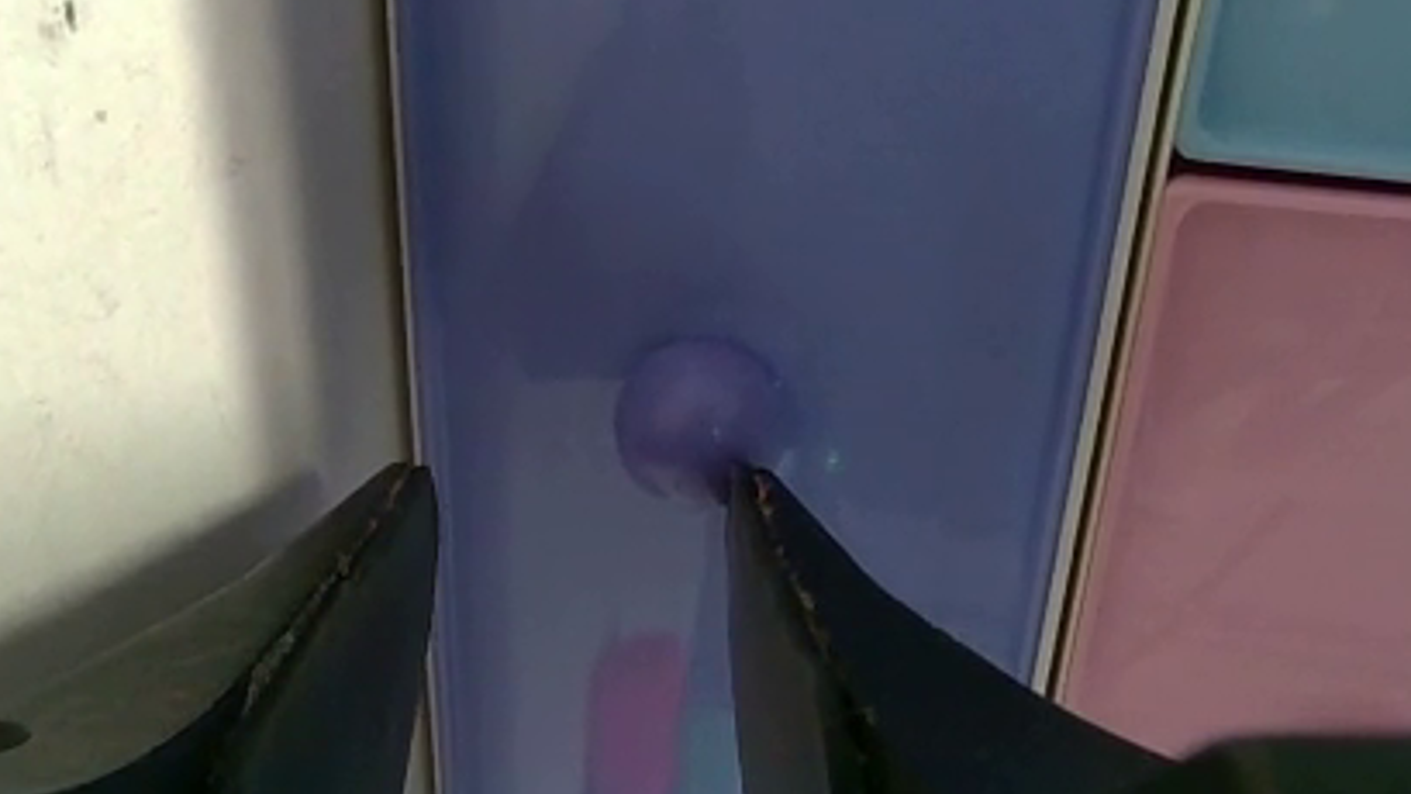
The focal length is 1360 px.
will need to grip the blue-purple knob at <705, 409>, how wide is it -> 18 mm
